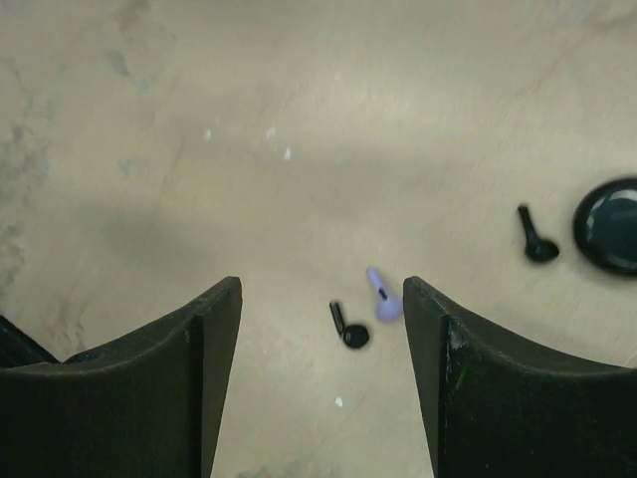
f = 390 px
What is the remaining forward travel for the fingers to reach the lavender earbud at 390,304 (cm)? A rough figure will do.
approximately 3 cm
In the left-right direction, how far is the lavender earbud at 390,304 from the fingers (cm)? A rough figure will do.
4 cm right
